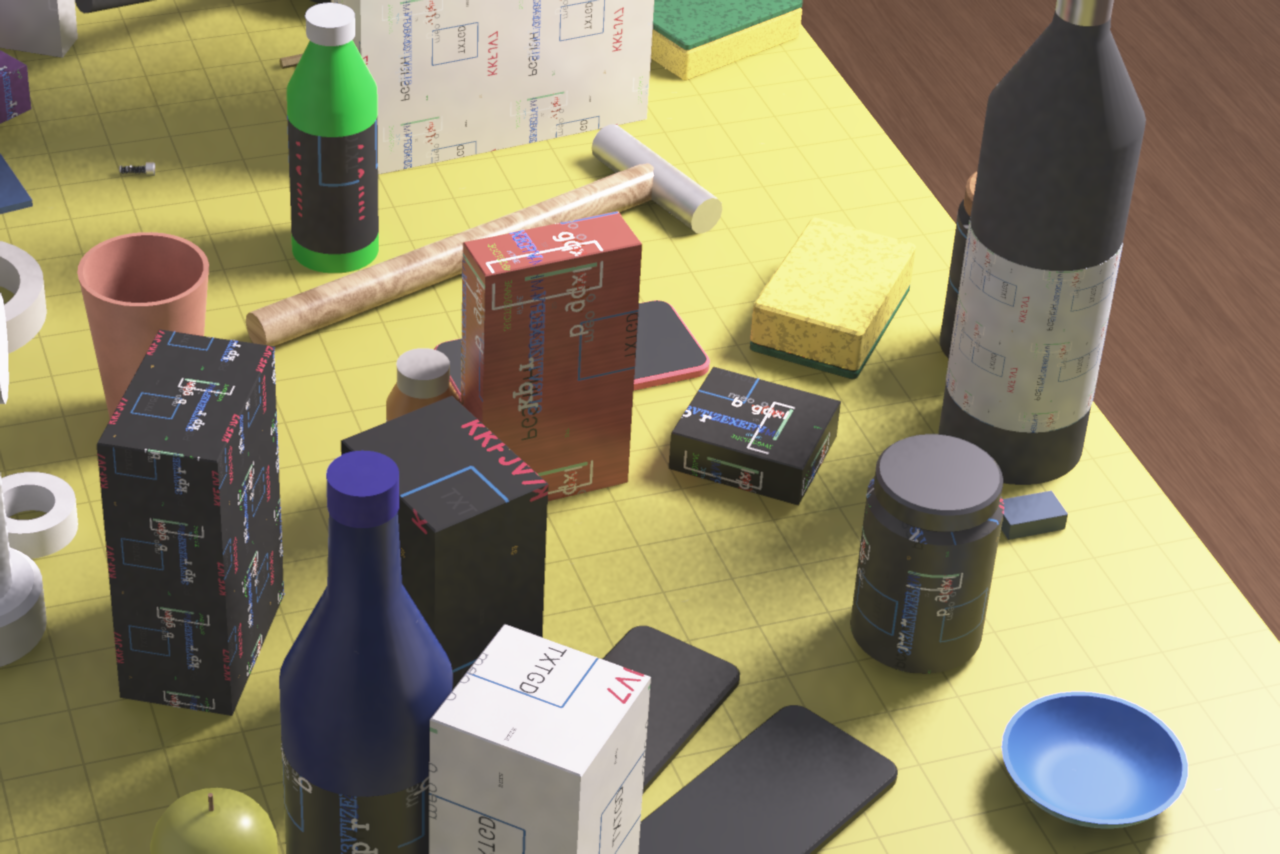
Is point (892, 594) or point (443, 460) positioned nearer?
point (443, 460)

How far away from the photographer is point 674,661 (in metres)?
1.478

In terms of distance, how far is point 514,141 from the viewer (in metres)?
1.890

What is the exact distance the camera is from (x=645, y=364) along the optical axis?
5.540 feet

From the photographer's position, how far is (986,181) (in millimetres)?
1528

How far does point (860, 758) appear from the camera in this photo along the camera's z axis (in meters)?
1.427

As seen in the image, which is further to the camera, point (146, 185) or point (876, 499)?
point (146, 185)

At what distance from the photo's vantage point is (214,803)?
51.66 inches

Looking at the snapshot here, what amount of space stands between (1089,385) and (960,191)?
1.498 m

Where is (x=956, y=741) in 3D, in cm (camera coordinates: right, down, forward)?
(16.8, 16.7, 145.2)

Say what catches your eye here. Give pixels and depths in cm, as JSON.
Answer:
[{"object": "sponge", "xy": [718, 31], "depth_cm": 197.1}, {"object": "jar", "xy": [927, 554], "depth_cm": 143.2}]

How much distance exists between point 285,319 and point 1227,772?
63.3cm

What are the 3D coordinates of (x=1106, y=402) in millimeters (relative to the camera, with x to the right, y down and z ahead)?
(475, -25, 2779)

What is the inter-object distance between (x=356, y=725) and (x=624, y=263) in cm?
41.8

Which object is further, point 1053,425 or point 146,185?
point 146,185

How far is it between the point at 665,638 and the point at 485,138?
1.679ft

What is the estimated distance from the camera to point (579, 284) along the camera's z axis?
1.503 meters

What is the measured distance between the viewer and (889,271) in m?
1.731
